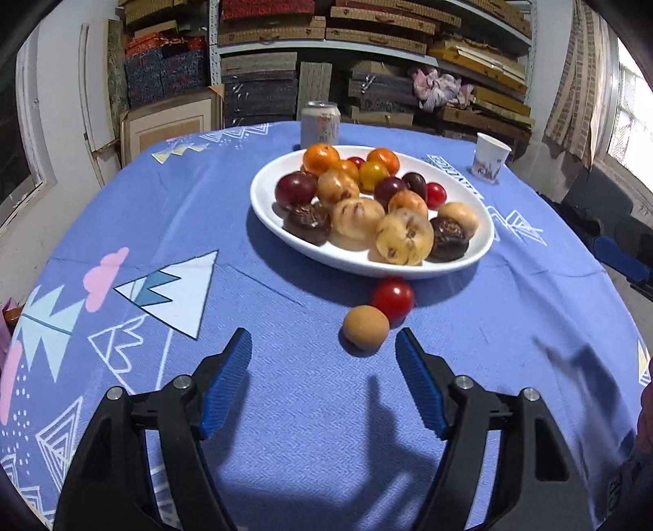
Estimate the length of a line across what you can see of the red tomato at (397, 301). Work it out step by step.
Physical size ≈ 2.9 cm
Edge pixels: (378, 284), (409, 312)
Apparent size = √((409 - 378)² + (312 - 284)²) = 42 px
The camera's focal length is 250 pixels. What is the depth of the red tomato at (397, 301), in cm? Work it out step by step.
Distance = focal length · physical size / apparent size = 250 · 2.9 / 42 = 17.3 cm
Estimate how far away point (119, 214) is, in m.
0.260
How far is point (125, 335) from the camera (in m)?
0.148
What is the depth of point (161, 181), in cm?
32.6
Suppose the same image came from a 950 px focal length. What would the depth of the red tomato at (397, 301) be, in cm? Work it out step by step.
Distance = focal length · physical size / apparent size = 950 · 2.9 / 42 = 65.6 cm
